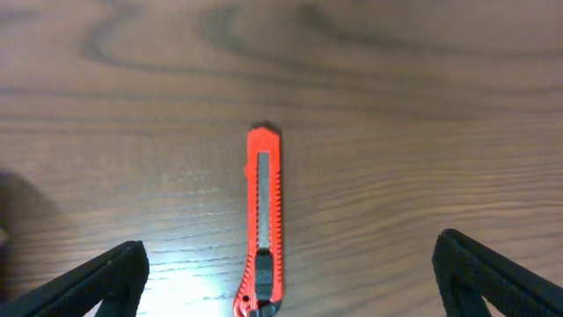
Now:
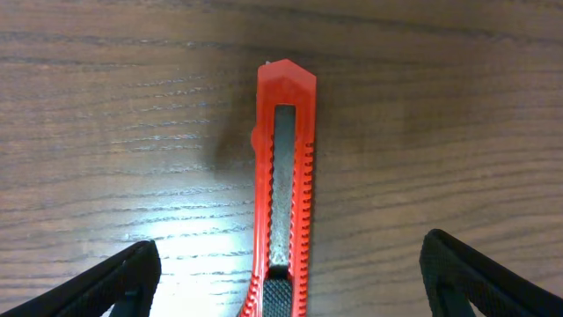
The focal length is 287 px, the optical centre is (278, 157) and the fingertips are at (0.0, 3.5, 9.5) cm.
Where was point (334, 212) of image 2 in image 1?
[296, 214]
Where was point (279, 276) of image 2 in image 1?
[264, 253]
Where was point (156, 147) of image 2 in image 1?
[188, 179]
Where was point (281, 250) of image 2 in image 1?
[265, 238]
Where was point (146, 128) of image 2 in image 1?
[183, 168]
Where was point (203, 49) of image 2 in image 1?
[218, 124]
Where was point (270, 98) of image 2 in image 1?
[254, 148]
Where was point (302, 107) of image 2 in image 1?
[272, 152]
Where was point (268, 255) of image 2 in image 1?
[257, 241]
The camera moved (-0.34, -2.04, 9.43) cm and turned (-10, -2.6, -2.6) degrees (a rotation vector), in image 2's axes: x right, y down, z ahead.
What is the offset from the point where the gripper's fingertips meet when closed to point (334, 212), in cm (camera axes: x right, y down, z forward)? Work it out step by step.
In image 1: (296, 214)
Lens distortion: small
Corrected for the turn = (296, 214) rotated by (10, 2.6, 2.6) degrees = (307, 164)
Shift in y = 164 - 212 = -48 px
Pixels from centre = 164 - 157 = 7 px
Depth = (focal length * move down - pixels from centre * move ahead) / shift = (287 * (-2.04) - 7 * 9.43) / (-48) = (-585.48 - 66.01) / (-48) = -651.49 / (-48) = 13.6 cm
Right of the camera = (x - centre x) * depth / focal length = (334 - 278) * 13.6 / 287 = 2.7 cm
Down from the camera = (y - centre y) * depth / focal length = (212 - 157) * 13.6 / 287 = 2.6 cm
Offset = (right, down, depth) - fingertips = (2.7, 2.6, 13.6) - (0.0, 3.5, 9.5) = (2.7, -0.9, 4.1) cm
If I closed now, would that point be between the fingertips? no
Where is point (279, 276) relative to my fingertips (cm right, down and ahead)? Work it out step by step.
In image 1: (264, 253)
Lens distortion: small
Corrected for the turn = (264, 253) rotated by (10, 2.6, 2.6) degrees = (274, 199)
Shift in y = 199 - 276 = -77 px
Pixels from centre = 199 - 157 = 42 px
Depth = (focal length * move down - pixels from centre * move ahead) / shift = (287 * (-2.04) - 42 * 9.43) / (-77) = (-585.48 - 396.06) / (-77) = -981.54 / (-77) = 12.7 cm
Right of the camera = (x - centre x) * depth / focal length = (279 - 278) * 12.7 / 287 = 0.0 cm
Down from the camera = (y - centre y) * depth / focal length = (276 - 157) * 12.7 / 287 = 5.3 cm
Offset = (right, down, depth) - fingertips = (0.0, 5.3, 12.7) - (0.0, 3.5, 9.5) = (0.0, 1.8, 3.2) cm
If I closed now, would that point be between the fingertips? no
